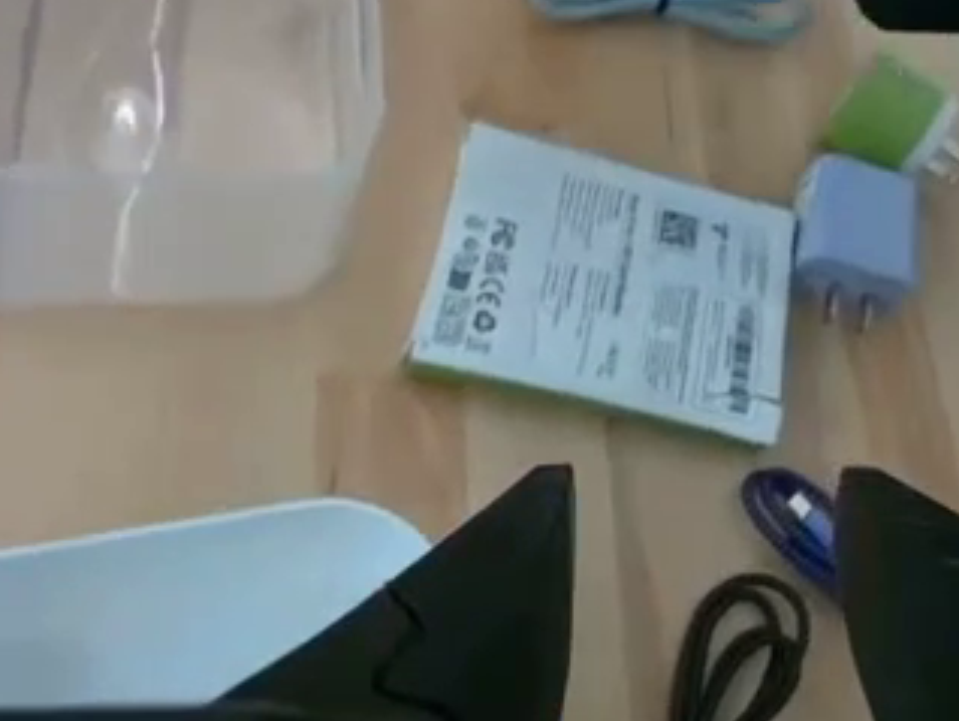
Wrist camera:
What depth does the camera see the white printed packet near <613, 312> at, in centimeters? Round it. 30 cm
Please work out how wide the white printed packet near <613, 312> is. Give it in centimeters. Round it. 11 cm
